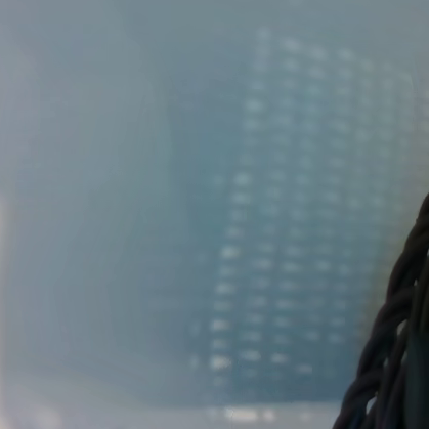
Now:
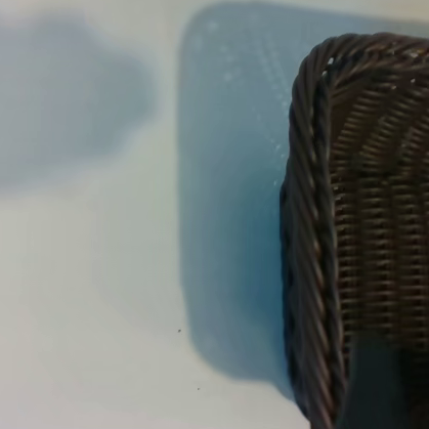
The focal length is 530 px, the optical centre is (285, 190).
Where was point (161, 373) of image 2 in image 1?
out of view
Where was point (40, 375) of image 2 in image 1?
out of view
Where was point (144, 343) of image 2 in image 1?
out of view
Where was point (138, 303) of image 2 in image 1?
out of view
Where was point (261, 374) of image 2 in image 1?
out of view
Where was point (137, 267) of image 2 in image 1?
out of view
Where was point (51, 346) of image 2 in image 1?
out of view
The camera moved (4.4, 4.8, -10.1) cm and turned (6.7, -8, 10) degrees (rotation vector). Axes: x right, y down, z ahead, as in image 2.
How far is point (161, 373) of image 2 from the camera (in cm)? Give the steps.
In image 1: out of view, so can't triangulate
Depth ≈ 18.7 cm
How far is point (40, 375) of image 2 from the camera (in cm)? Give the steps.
In image 1: out of view, so can't triangulate
Depth ≈ 17.2 cm
